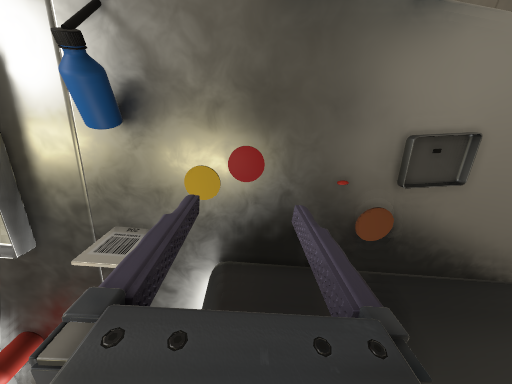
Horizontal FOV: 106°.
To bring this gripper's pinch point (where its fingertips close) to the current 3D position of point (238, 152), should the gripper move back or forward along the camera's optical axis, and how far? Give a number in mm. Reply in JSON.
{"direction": "forward", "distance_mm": 221}

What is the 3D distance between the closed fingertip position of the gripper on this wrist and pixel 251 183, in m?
0.255

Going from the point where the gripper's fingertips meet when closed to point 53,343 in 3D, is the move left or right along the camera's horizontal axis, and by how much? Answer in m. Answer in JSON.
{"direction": "left", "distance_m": 0.046}

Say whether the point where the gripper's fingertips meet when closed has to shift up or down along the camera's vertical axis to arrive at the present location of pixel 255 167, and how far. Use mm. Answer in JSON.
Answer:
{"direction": "up", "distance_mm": 65}

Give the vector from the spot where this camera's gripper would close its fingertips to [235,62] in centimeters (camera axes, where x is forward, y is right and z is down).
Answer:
(17.3, -2.9, -24.3)

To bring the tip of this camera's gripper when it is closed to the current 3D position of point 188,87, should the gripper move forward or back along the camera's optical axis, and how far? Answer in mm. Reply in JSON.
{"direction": "forward", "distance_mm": 184}

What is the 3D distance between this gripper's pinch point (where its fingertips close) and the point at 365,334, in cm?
12.2

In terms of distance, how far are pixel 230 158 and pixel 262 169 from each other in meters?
0.070

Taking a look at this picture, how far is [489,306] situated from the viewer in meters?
0.425

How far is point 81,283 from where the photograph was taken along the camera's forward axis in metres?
0.521

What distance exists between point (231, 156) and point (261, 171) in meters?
0.069

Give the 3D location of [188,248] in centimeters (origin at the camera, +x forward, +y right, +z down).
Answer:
(47.2, -16.5, 13.8)

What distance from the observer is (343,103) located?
0.371 m

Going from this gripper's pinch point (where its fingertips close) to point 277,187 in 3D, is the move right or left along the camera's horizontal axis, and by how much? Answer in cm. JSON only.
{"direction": "right", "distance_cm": 5.5}

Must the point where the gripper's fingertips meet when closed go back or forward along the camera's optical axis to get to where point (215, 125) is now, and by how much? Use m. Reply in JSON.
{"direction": "forward", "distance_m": 0.209}

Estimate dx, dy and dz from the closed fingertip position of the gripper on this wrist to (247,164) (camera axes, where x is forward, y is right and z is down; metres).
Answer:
(0.230, -0.010, -0.071)

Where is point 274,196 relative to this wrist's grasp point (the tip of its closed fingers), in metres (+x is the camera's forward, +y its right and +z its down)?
(0.265, 0.049, -0.005)

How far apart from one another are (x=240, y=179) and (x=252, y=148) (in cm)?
7.0

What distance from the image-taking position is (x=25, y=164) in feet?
1.337

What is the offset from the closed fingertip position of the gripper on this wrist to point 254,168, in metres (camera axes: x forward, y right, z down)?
(0.233, 0.004, -0.063)
